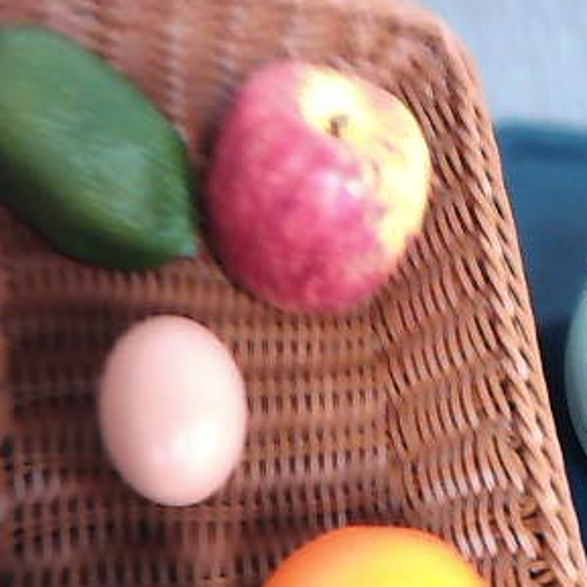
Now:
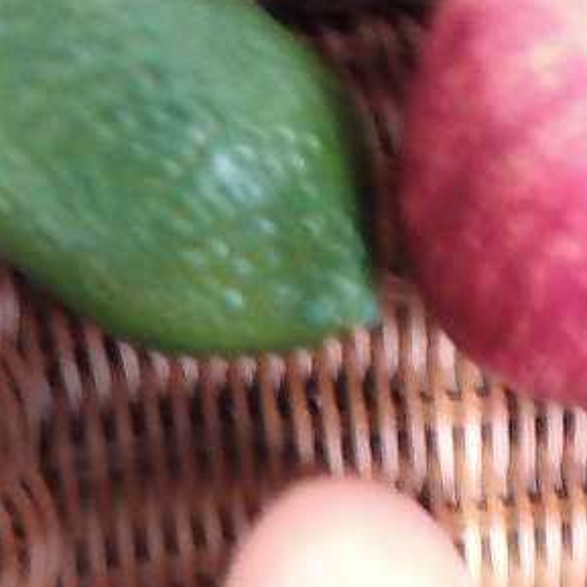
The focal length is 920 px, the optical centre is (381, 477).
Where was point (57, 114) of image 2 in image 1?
[63, 114]
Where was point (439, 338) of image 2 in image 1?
[225, 293]
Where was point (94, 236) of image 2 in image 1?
[69, 168]
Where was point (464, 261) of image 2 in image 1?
[235, 199]
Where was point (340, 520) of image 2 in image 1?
[173, 326]
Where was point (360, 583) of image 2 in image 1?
[182, 349]
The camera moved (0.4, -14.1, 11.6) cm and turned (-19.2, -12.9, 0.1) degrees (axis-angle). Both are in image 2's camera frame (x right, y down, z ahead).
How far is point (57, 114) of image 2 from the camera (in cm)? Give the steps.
Match in image 1: (63, 114)
Lens distortion: small
Corrected for the turn = (63, 114) rotated by (19.2, 12.9, -0.1) degrees = (239, -278)
Disparity in y = -278 - 114 = -392 px
Pixels from centre = -278 - 477 = -755 px
Depth = (focal length * move down - pixels from centre * move ahead) / disparity = (920 * (-14.1) - (-755) * 11.6) / (-392) = (-12972 - (-8758)) / (-392) = -4214 / (-392) = 10.8 cm
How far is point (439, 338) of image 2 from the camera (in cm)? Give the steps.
Match in image 1: (225, 293)
Lens distortion: small
Corrected for the turn = (225, 293) rotated by (19.2, 12.9, -0.1) degrees = (428, -61)
Disparity in y = -61 - 338 = -399 px
Pixels from centre = -61 - 477 = -538 px
Depth = (focal length * move down - pixels from centre * move ahead) / disparity = (920 * (-14.1) - (-538) * 11.6) / (-399) = (-12972 - (-6240.8)) / (-399) = -6731.2 / (-399) = 16.9 cm
